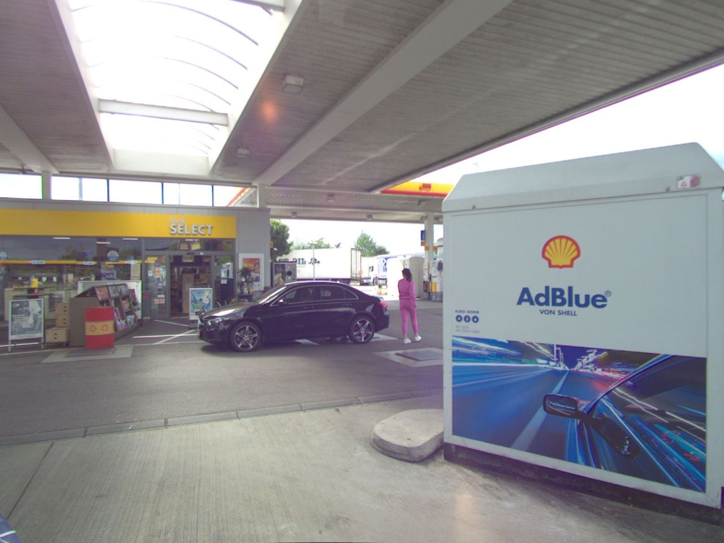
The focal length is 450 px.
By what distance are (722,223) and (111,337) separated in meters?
10.4

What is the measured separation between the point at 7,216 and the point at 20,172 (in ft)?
5.15

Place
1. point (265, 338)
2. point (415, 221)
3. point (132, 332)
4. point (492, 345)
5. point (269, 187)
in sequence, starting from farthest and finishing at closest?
point (415, 221) → point (269, 187) → point (132, 332) → point (492, 345) → point (265, 338)

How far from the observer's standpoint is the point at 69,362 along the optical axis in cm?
824

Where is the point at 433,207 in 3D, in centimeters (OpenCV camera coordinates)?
(383, -337, 2478)

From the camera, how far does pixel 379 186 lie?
18672 millimetres

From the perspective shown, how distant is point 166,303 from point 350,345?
8.54 m

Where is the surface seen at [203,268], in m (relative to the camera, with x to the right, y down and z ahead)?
(-7.86, -0.16, 21.84)

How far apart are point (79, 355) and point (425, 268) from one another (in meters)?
20.2

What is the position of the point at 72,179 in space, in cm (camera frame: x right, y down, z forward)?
(-983, -304, 1461)

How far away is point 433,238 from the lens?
87.1 ft

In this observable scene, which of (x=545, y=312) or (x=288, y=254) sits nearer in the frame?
(x=545, y=312)

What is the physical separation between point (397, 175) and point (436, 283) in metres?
10.2

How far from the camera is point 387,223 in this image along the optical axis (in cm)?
3080

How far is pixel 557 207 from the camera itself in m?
3.28

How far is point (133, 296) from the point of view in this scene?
1332 cm

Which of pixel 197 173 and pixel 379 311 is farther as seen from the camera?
pixel 197 173

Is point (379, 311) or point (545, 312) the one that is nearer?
point (545, 312)

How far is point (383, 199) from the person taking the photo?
72.3 ft

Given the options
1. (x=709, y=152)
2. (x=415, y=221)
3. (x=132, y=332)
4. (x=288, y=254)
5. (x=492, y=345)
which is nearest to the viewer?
(x=709, y=152)

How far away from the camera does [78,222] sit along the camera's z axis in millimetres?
14331

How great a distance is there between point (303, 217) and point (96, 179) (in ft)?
45.6

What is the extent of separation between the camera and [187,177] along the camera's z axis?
15.9 metres
